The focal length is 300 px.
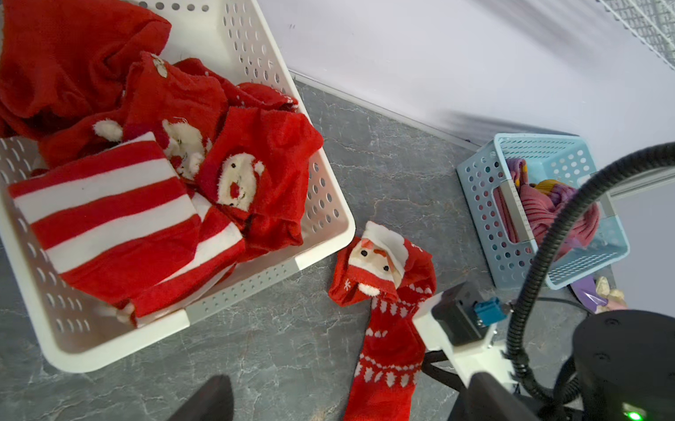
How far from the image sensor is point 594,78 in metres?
0.436

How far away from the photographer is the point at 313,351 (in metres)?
0.295

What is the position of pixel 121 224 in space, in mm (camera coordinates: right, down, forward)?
(-128, 8, 182)

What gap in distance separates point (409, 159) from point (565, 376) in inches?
13.22

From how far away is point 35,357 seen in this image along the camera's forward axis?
0.211 meters

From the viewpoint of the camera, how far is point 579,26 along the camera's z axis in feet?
1.196

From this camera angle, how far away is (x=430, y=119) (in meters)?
0.506

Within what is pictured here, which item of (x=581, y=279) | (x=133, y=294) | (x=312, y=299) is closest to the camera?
(x=133, y=294)

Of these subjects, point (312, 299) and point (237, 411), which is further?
point (312, 299)

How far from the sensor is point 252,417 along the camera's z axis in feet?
0.834

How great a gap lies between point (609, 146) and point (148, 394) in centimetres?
81.5

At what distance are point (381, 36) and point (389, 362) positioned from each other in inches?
14.03

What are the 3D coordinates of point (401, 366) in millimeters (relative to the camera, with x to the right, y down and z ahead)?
(68, 153, 306)

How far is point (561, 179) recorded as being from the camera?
583 mm

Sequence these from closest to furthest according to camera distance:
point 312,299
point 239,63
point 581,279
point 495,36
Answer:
point 312,299
point 239,63
point 495,36
point 581,279

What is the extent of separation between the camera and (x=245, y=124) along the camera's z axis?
0.253 meters

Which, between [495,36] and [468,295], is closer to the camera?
[468,295]

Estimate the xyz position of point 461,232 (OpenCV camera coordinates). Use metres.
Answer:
(0.187, 0.032, 0.446)

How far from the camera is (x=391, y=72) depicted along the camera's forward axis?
16.67 inches

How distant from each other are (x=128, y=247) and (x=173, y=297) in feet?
0.132

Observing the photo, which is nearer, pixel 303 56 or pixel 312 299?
pixel 312 299

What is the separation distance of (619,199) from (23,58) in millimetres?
997

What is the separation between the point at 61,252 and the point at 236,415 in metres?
0.177
